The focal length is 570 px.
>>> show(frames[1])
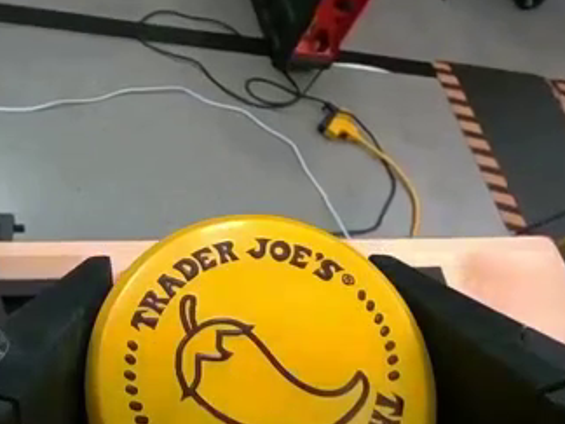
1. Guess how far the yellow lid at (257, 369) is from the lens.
Roughly 0.08 m.
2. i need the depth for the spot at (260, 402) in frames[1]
Roughly 0.07 m.
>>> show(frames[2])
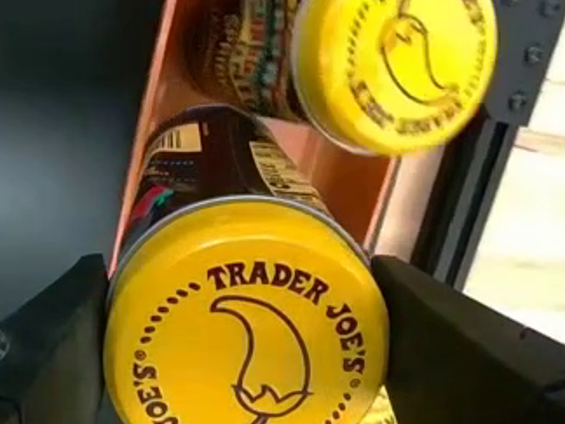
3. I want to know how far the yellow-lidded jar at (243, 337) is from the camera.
Roughly 0.09 m.
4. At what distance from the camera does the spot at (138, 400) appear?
Roughly 0.09 m.
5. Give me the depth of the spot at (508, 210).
Roughly 0.31 m.
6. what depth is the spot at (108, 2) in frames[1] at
Roughly 1.50 m.
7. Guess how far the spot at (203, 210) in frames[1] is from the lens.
Roughly 1.28 m.
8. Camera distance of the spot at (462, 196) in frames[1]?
Roughly 1.64 m.
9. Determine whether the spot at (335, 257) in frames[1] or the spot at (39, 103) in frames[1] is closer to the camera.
The spot at (335, 257) in frames[1].
